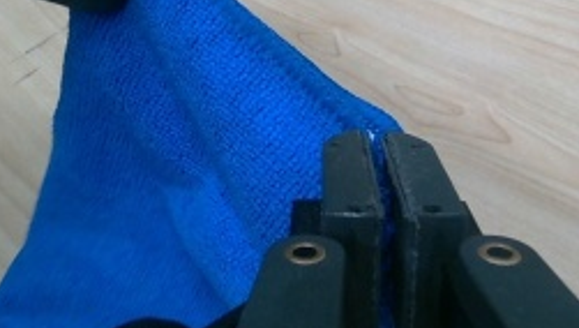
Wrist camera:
Need to know the nearer one: the surface at [86, 222] or the surface at [28, 26].
The surface at [86, 222]
how far is the surface at [88, 308] from the surface at [543, 181] in real life
Report lengths in centimeters.
Around 18.8 cm
From where this photo was taken, how far away is the surface at [88, 308]? Report lengths in centimeters.
Around 20.1 cm
How far is the surface at [312, 167] from me, looking through this camera? Report lengths in centimeters.
Around 11.9 cm
Which has more distance from the camera: the surface at [543, 181] or the surface at [47, 24]?
The surface at [47, 24]
Depth estimate for the surface at [508, 220], please. Report lengths in centimeters.
Around 19.4 cm
